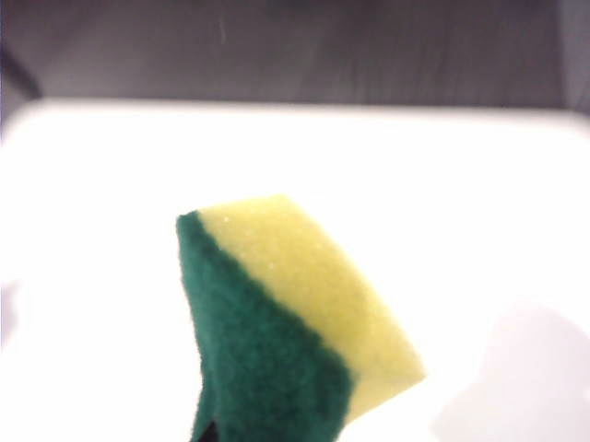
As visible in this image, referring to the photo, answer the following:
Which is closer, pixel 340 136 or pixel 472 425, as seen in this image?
pixel 472 425

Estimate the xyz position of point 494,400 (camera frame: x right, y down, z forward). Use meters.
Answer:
(0.135, 0.126, 0.294)

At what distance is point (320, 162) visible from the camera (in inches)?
17.68

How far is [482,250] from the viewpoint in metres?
0.357

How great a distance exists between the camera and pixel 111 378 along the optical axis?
35.6 cm

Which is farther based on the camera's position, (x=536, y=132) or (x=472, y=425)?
(x=536, y=132)

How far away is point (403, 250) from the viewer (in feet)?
1.223

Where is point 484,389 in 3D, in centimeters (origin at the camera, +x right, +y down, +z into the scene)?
(13.1, 12.1, 29.9)

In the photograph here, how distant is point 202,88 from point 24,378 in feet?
1.121

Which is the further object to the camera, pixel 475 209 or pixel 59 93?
pixel 59 93

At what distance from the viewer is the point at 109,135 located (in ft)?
1.751

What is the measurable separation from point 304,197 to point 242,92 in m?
0.152

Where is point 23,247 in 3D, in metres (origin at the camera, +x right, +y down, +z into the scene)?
(-0.301, 0.030, 0.457)

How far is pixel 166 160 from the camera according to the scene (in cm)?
49.4

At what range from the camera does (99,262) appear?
0.428 metres

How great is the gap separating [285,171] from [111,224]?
7.72 inches

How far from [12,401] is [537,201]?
1.603 ft

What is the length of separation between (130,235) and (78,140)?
18.7 cm

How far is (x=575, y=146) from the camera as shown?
1.305ft

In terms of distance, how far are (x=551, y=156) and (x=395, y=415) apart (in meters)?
0.279

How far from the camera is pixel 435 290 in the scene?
0.347m
